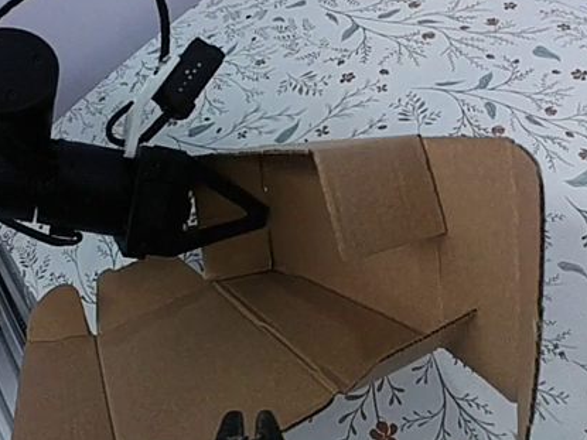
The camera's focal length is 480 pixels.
depth to pixel (384, 50) (centimetres) = 49.5
closer one (pixel (361, 368), pixel (119, 286)) = pixel (361, 368)
camera-to-pixel (228, 218) distance (centimetres) = 33.0
shallower of pixel (147, 367) and pixel (270, 283) = pixel (147, 367)
pixel (252, 236) z-depth (centimetres) = 33.7
Euclidean distance pixel (252, 236) to pixel (384, 50) (centimetres) = 28.1
